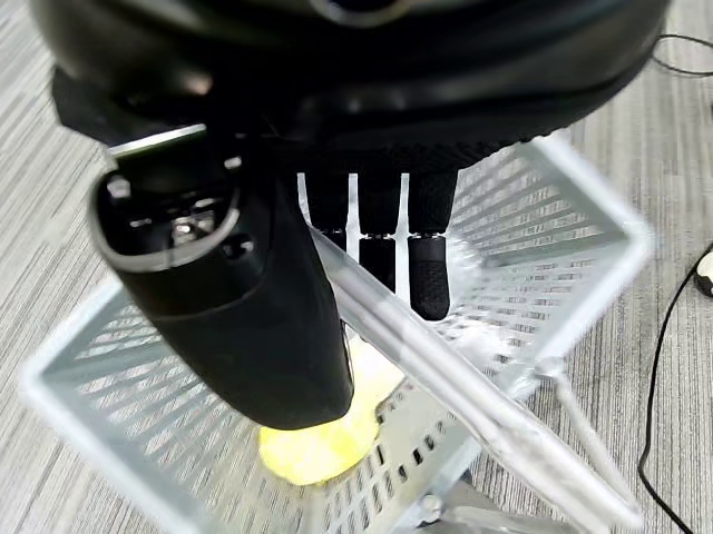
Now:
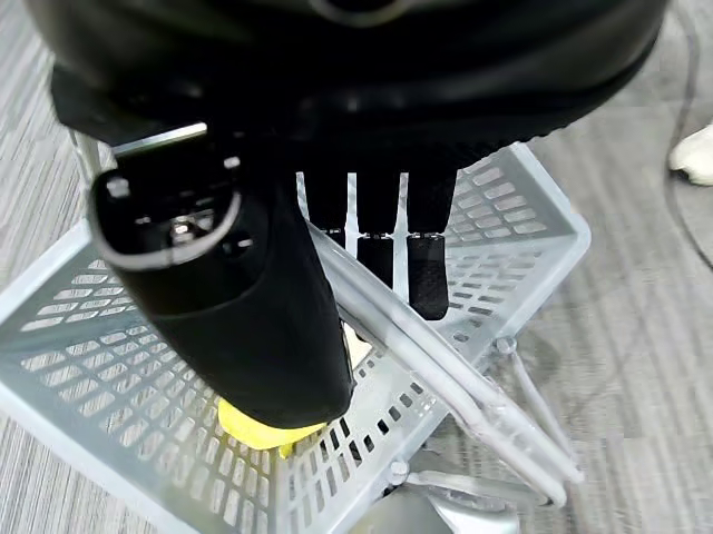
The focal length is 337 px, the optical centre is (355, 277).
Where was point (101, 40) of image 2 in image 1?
on the gripper
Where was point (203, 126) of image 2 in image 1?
on the gripper
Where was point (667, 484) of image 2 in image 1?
out of view
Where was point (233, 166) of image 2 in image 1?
on the gripper
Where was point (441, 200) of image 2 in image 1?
on the gripper
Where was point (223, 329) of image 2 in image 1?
on the gripper
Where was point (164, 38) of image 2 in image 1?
on the gripper
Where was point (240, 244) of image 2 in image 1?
on the gripper
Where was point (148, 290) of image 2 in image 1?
on the gripper
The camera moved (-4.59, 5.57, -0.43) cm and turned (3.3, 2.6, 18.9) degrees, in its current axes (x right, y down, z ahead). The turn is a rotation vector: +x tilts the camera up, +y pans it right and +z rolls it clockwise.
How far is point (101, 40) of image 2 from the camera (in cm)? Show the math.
Same point in image 1: it moves with the camera, so can't triangulate
Estimated depth: about 4.3 cm
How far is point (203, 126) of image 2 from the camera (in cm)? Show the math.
Same point in image 1: it moves with the camera, so can't triangulate
Estimated depth: about 5.5 cm
